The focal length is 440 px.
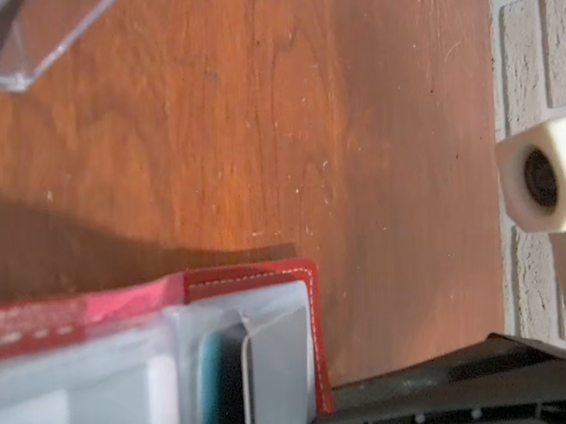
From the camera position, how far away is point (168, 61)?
111 mm

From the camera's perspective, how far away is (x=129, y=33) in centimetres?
10.2

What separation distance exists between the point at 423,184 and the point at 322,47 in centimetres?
13.6

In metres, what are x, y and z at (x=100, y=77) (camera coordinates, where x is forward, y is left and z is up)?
(0.094, 0.038, 0.025)

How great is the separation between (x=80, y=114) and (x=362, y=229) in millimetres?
136

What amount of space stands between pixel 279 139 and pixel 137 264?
7.0 centimetres

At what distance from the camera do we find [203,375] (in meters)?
0.098

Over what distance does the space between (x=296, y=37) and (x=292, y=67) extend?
1.2 centimetres

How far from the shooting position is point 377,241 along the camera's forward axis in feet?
0.700

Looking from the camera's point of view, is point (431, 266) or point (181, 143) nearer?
point (181, 143)

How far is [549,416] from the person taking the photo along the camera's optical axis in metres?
0.117

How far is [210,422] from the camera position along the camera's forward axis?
0.315 feet

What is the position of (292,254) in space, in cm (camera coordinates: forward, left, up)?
(15.0, -0.3, -1.4)

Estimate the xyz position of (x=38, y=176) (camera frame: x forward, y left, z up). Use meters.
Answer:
(0.080, 0.044, 0.006)

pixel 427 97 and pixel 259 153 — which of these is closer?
pixel 259 153

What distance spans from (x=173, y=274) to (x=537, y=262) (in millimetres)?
582

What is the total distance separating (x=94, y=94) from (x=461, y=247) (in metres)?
0.332

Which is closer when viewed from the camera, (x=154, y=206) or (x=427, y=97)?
(x=154, y=206)

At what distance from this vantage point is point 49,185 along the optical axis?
8.2cm

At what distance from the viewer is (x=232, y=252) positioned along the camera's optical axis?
12.3 centimetres

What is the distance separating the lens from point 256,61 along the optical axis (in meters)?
0.144

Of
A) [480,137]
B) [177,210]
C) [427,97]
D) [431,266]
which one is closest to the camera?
[177,210]

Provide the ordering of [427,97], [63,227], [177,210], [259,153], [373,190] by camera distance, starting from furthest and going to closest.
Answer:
1. [427,97]
2. [373,190]
3. [259,153]
4. [177,210]
5. [63,227]
